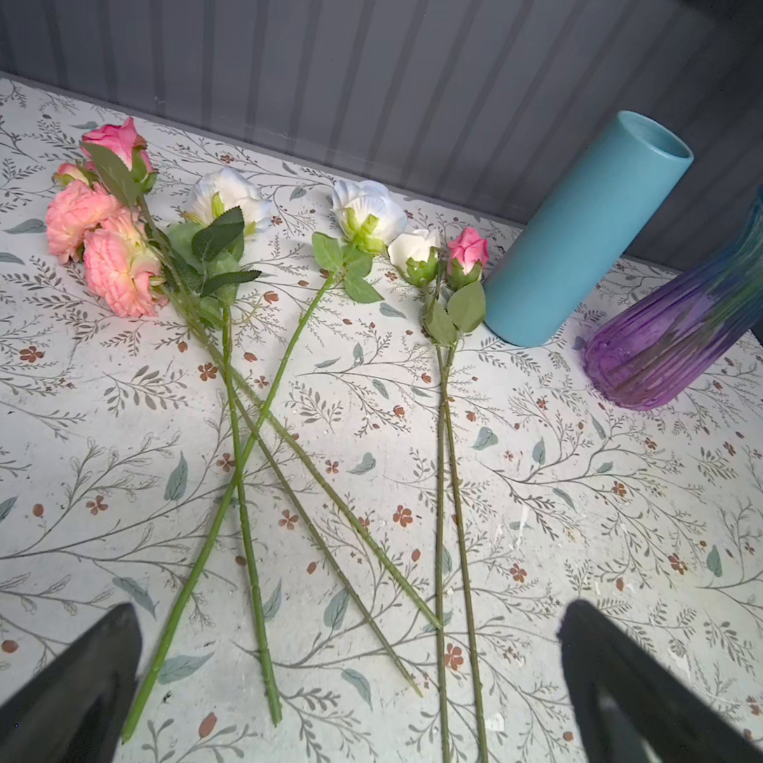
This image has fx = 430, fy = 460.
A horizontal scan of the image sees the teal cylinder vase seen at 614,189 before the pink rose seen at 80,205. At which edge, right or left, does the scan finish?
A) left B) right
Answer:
A
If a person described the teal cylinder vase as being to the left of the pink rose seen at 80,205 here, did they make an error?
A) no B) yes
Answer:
B
